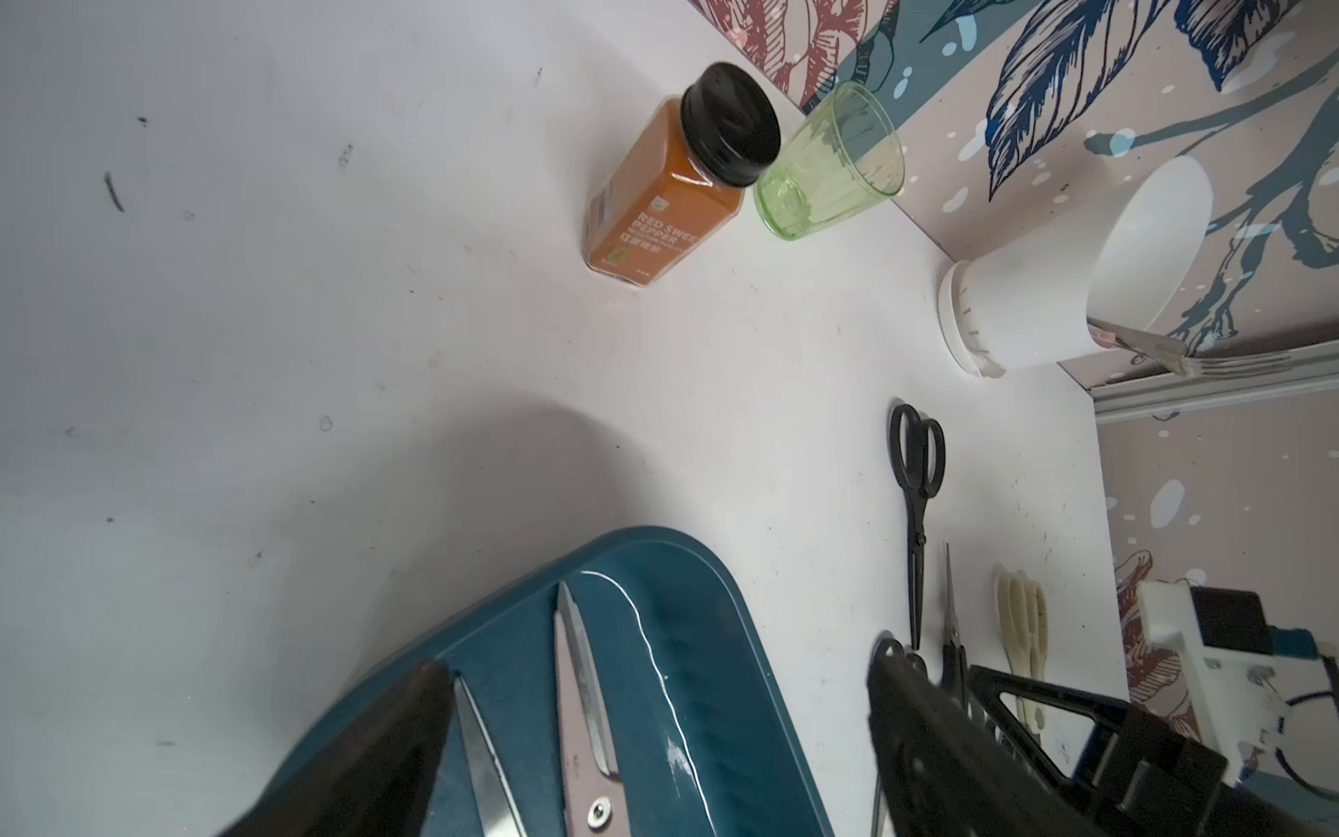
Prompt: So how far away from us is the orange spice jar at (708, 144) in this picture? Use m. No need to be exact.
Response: approximately 0.18 m

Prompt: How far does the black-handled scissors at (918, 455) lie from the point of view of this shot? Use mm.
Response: approximately 390 mm

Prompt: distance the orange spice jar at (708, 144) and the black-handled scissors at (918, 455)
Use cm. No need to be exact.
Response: approximately 31 cm

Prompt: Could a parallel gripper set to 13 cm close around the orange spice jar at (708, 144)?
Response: yes

